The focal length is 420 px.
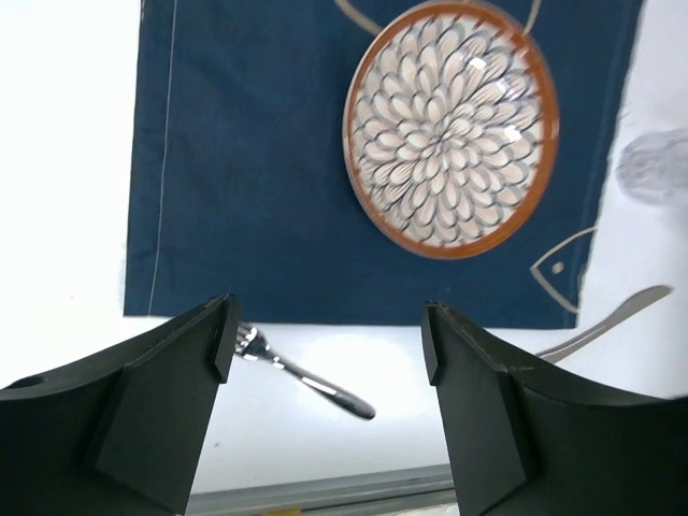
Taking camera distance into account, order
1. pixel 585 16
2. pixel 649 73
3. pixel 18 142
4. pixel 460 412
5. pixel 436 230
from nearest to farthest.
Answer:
pixel 460 412, pixel 18 142, pixel 436 230, pixel 585 16, pixel 649 73

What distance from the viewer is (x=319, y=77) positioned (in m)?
0.333

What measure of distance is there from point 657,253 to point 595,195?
0.138 meters

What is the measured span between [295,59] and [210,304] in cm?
25.3

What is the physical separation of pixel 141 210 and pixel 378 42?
8.39 inches

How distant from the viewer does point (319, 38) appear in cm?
32.8

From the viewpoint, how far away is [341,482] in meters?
0.415

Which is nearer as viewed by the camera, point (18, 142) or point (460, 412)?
point (460, 412)

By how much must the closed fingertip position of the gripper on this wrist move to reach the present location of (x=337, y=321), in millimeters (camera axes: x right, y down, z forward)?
(0, 36, 226)

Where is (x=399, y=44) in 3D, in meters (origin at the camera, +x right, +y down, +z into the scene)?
(0.043, -0.170, 0.328)

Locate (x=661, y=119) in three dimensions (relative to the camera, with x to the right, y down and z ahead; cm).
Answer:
(36.1, -16.1, 47.4)

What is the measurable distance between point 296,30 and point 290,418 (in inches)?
12.80

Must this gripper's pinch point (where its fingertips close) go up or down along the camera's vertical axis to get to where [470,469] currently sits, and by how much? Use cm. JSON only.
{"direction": "down", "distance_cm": 3.3}

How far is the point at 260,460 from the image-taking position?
0.380 metres

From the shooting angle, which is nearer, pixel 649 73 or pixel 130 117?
pixel 130 117

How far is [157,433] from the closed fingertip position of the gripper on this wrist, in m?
0.069

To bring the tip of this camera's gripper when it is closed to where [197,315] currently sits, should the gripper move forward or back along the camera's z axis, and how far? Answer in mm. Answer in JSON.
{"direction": "back", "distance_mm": 26}

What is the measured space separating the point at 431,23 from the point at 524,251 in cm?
23.8

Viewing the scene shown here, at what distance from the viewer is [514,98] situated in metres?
0.381

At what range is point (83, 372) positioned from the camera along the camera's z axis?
8.2cm

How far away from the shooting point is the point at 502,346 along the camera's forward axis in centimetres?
9.9

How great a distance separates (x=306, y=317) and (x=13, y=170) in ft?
0.767

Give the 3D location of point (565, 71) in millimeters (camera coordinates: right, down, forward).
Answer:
(221, -189, 415)

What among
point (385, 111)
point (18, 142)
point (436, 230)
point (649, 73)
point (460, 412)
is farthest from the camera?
point (649, 73)

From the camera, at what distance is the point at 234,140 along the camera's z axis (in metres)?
0.319

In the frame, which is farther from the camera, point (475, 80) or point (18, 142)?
point (475, 80)

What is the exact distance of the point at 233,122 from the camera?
0.316 m
